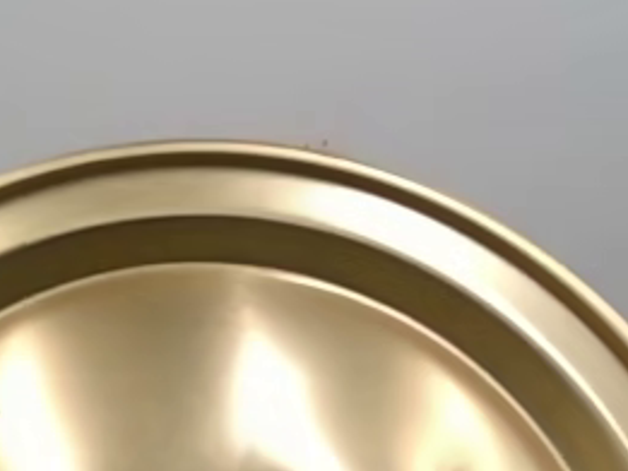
[INFO] pixel (x=446, y=109) camera distance: 430 mm
[INFO] depth of pixel (x=181, y=37): 403 mm
[INFO] pixel (x=58, y=90) range from camera: 391 mm
[INFO] pixel (x=446, y=109) distance from pixel (x=246, y=58): 92 mm
[INFO] pixel (x=564, y=25) z-depth: 438 mm
[INFO] pixel (x=314, y=44) depth (from camera): 415 mm
